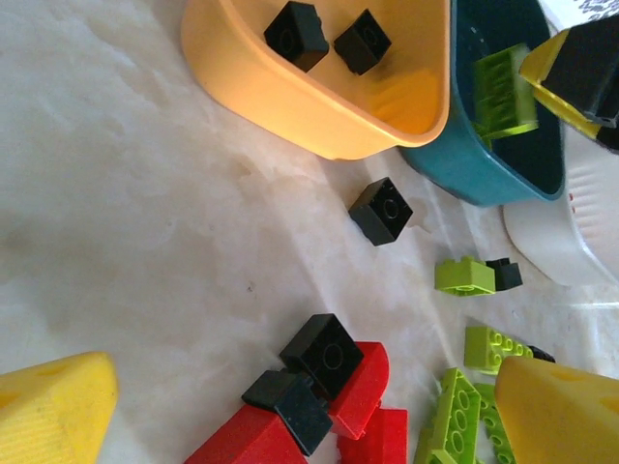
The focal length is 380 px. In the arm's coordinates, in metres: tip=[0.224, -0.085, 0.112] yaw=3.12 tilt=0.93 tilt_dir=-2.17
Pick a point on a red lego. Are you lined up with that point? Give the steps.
Red lego: pixel (353, 406)
Where the gripper would land, going straight down: (171, 359)
Gap right in the picture ≈ 0.082 m
Gap up in the picture ≈ -0.022 m
Picture right, in the arm's axes = (cos(yaw), sin(yaw)) = (cos(3.12), sin(3.12)) = (-1.000, 0.022)
Picture up, in the arm's axes = (-sin(yaw), cos(yaw)) = (-0.022, -1.000)
Move = gap right · picture right + gap up · picture up = 0.082 · (-1.000, 0.022) + (-0.022) · (-0.022, -1.000) = (-0.082, 0.024) m
Target = tip + move = (0.224, -0.085) + (-0.082, 0.024) = (0.142, -0.061) m
Distance to move = √((-0.082)² + 0.024²) = 0.085 m
Lined up (within 0.02 m)? 0.085 ≥ 0.02, so no
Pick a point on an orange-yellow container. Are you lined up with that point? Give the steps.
Orange-yellow container: pixel (342, 115)
Where the gripper would land, going straight down: (171, 359)
Gap right in the picture ≈ 0.051 m
Gap up in the picture ≈ 0.115 m
Picture right, in the arm's axes = (cos(yaw), sin(yaw)) = (cos(3.12), sin(3.12)) = (-1.000, 0.022)
Picture up, in the arm's axes = (-sin(yaw), cos(yaw)) = (-0.022, -1.000)
Move = gap right · picture right + gap up · picture up = 0.051 · (-1.000, 0.022) + 0.115 · (-0.022, -1.000) = (-0.054, -0.114) m
Target = tip + move = (0.224, -0.085) + (-0.054, -0.114) = (0.170, -0.199) m
Distance to move = √((-0.054)² + (-0.114)²) = 0.126 m
Lined up (within 0.02 m)? 0.126 ≥ 0.02, so no
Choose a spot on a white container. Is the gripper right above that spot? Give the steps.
White container: pixel (568, 236)
Where the gripper would land, going straight down: (171, 359)
Gap right in the picture ≈ 0.311 m
Gap up in the picture ≈ 0.100 m
Picture right, in the arm's axes = (cos(yaw), sin(yaw)) = (cos(3.12), sin(3.12)) = (-1.000, 0.022)
Picture up, in the arm's axes = (-sin(yaw), cos(yaw)) = (-0.022, -1.000)
Move = gap right · picture right + gap up · picture up = 0.311 · (-1.000, 0.022) + 0.100 · (-0.022, -1.000) = (-0.313, -0.093) m
Target = tip + move = (0.224, -0.085) + (-0.313, -0.093) = (-0.089, -0.178) m
Distance to move = √((-0.313)² + (-0.093)²) = 0.327 m
Lined up (within 0.02 m)? 0.327 ≥ 0.02, so no
